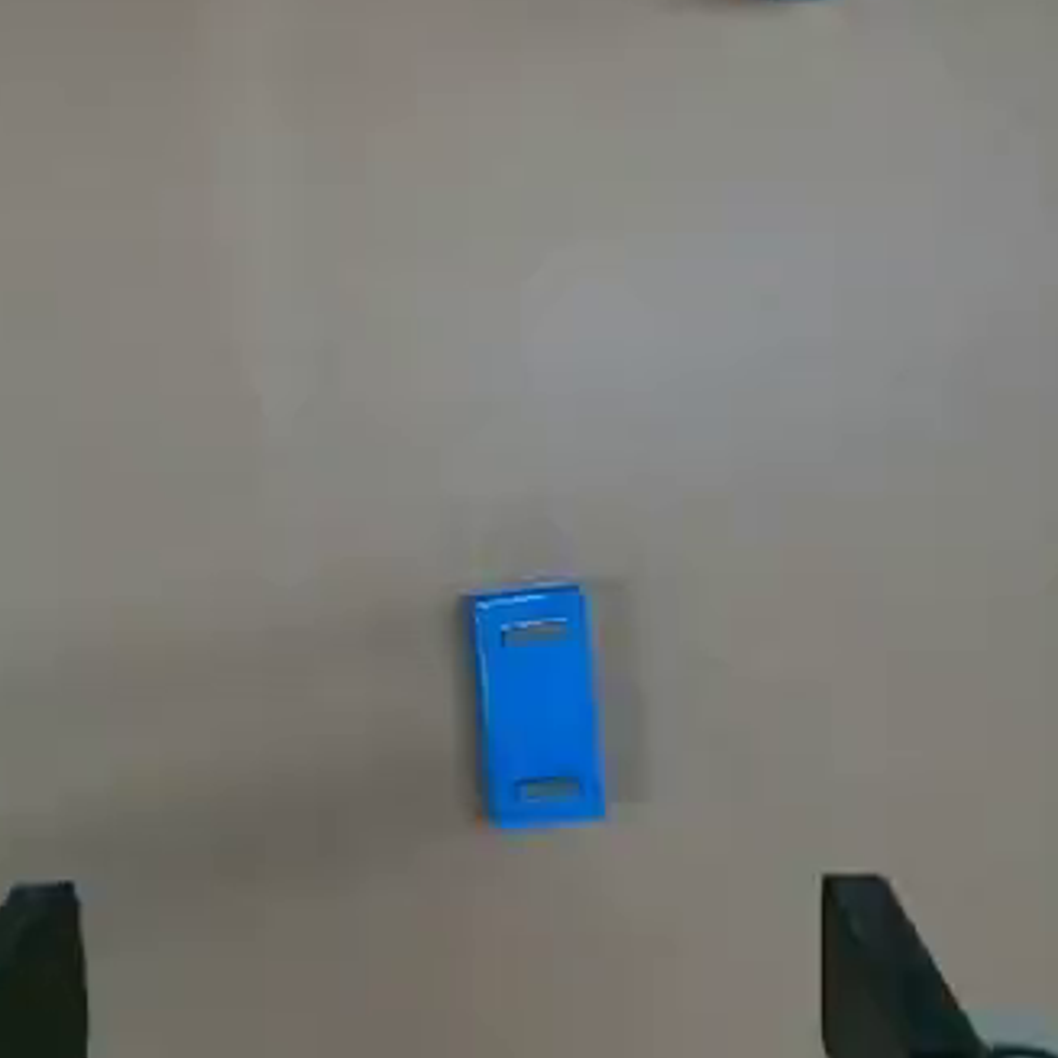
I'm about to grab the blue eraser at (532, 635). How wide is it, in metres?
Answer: Roughly 0.052 metres.
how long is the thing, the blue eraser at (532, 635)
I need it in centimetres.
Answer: Roughly 10.8 centimetres.
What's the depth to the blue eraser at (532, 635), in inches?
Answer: Roughly 22.4 inches.
